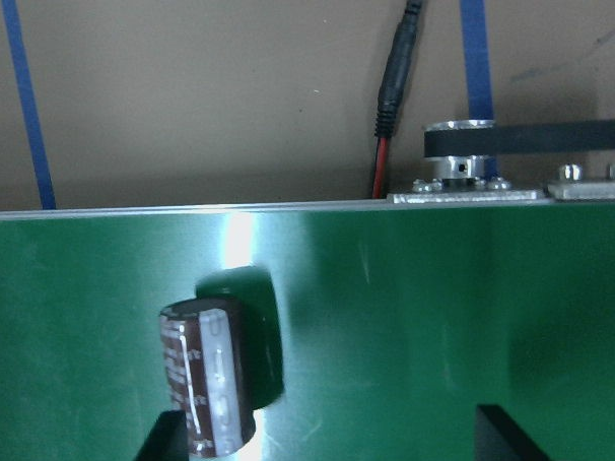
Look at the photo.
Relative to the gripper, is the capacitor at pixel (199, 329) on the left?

yes

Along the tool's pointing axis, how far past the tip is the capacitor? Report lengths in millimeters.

Around 11mm forward.

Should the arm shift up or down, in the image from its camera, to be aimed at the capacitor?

In the picture, up.

